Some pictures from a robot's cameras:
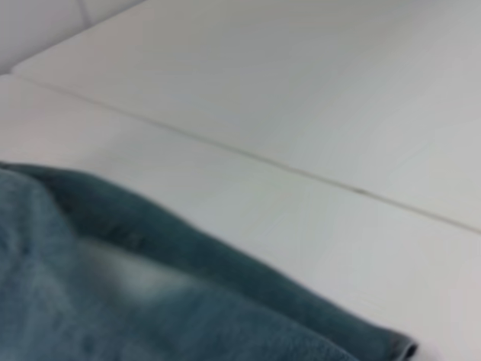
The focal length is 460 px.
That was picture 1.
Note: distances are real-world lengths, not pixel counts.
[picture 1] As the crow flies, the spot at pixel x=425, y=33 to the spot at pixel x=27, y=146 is 588mm.
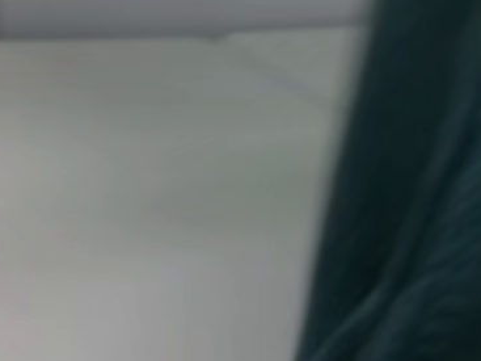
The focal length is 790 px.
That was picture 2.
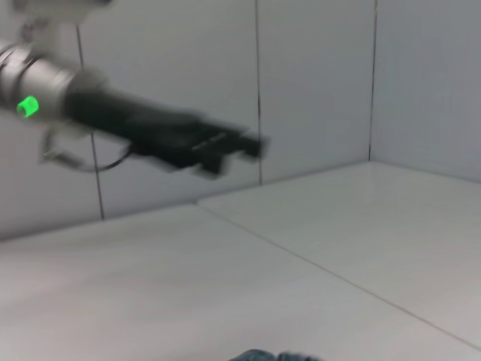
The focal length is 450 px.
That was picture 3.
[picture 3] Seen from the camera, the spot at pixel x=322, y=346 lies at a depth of 476mm.
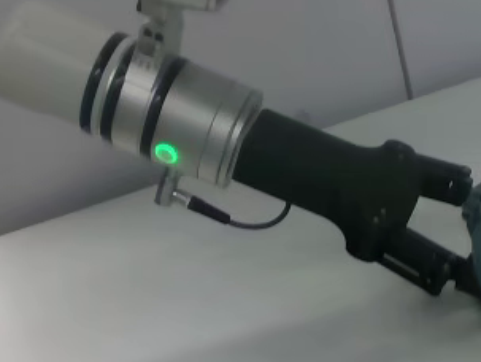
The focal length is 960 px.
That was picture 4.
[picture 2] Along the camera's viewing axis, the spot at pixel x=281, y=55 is 671mm out.
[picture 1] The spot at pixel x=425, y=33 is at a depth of 699mm.
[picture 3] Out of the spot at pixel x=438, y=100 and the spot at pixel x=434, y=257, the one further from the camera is the spot at pixel x=438, y=100.
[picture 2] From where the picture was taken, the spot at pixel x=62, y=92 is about 535mm away.
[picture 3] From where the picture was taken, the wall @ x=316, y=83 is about 1035mm away.
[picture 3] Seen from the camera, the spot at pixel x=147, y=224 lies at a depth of 835mm.
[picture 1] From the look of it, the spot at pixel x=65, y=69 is 788mm from the camera.
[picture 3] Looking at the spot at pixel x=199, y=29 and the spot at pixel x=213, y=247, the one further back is the spot at pixel x=199, y=29.
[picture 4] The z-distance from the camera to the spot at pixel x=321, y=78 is 781mm.
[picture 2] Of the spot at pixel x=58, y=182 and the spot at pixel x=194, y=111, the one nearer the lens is the spot at pixel x=58, y=182.
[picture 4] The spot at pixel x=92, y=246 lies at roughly 710mm from the camera.
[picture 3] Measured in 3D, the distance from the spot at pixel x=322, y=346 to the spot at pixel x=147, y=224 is 453mm.
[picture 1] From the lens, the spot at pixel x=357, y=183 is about 454mm away.
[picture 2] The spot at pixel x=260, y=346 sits 301mm from the camera.
